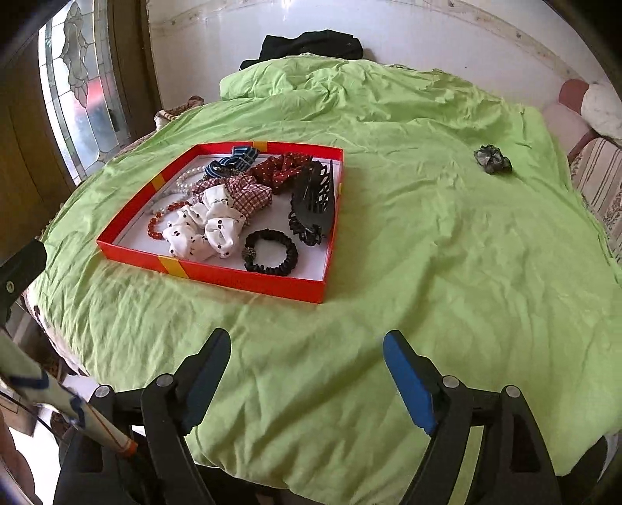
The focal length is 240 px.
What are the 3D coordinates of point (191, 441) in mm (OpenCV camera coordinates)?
(-80, 121, 119)

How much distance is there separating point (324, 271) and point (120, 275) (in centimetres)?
21.7

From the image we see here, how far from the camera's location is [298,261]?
0.223 m

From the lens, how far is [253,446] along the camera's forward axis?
0.122m

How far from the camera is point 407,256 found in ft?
0.760

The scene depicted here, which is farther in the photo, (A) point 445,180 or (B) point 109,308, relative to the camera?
(A) point 445,180

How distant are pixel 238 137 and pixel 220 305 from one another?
401 millimetres

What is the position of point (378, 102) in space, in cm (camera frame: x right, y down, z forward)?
(18.5, -42.6, 48.8)

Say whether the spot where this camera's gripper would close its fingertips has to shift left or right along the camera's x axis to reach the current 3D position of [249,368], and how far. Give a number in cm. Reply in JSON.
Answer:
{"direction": "left", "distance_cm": 4.1}

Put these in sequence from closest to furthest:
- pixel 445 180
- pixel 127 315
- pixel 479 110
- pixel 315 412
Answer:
1. pixel 315 412
2. pixel 127 315
3. pixel 445 180
4. pixel 479 110

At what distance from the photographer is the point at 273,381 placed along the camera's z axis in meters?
0.150

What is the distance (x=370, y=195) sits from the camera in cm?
30.3

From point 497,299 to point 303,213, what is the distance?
0.220 meters

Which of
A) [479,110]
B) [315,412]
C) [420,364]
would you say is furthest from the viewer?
[479,110]

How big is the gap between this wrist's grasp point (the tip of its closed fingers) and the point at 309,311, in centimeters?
5.9

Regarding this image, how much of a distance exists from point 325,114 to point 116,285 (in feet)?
1.939

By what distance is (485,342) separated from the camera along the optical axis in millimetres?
159

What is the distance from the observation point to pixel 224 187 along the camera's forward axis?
20.3cm

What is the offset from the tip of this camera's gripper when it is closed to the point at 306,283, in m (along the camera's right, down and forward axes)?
(-0.001, -0.025, 0.051)

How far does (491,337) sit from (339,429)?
154 mm

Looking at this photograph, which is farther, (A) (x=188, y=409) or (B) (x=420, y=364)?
(B) (x=420, y=364)

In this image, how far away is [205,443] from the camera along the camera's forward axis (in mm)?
120

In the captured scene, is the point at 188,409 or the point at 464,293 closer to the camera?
the point at 188,409

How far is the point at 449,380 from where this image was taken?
0.069 m

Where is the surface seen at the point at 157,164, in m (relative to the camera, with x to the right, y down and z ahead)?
(-0.290, -0.203, 0.367)

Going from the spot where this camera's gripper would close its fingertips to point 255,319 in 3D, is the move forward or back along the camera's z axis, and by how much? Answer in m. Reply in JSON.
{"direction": "forward", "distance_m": 0.051}

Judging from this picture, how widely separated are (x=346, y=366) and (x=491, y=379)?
0.130 metres
